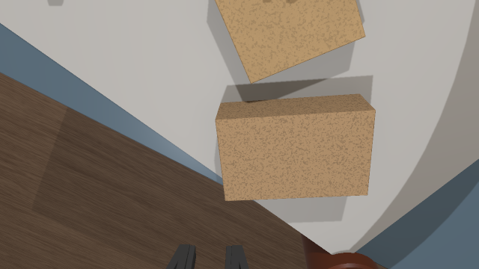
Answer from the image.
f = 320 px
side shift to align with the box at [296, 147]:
right: 6 cm
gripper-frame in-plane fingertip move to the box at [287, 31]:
right: 5 cm, up: 5 cm
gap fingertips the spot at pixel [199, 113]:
22 cm
